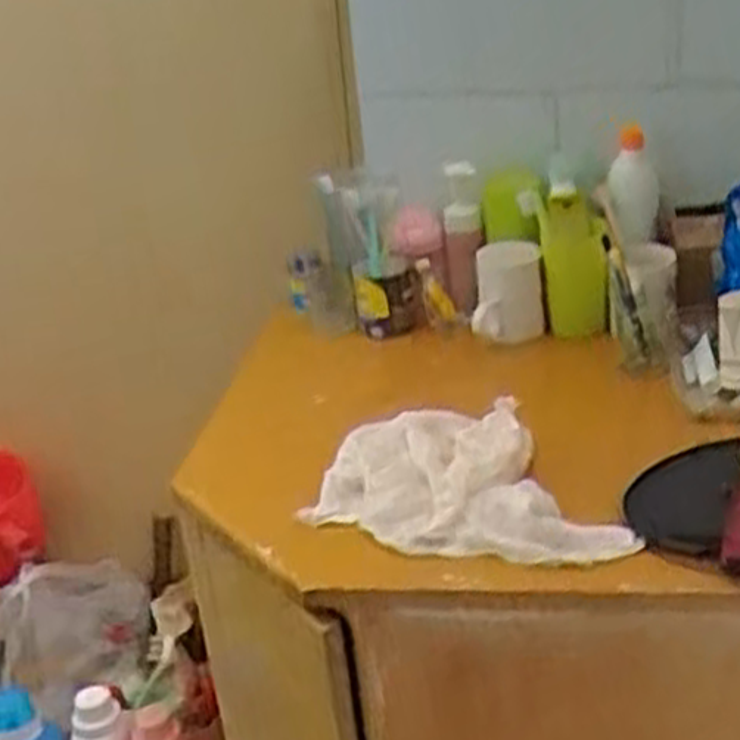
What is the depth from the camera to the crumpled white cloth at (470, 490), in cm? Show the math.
Edges: (313, 525), (627, 527)
Actual span parallel to the image plane ≈ 28.5 cm
Span in pixels = √((627 - 313)² + (527 - 525)²) = 314 px
Focal length ≈ 1170 px
Depth = focal length × actual span / span in pixels = 1170 × 28.5 / 314 = 106.2 cm
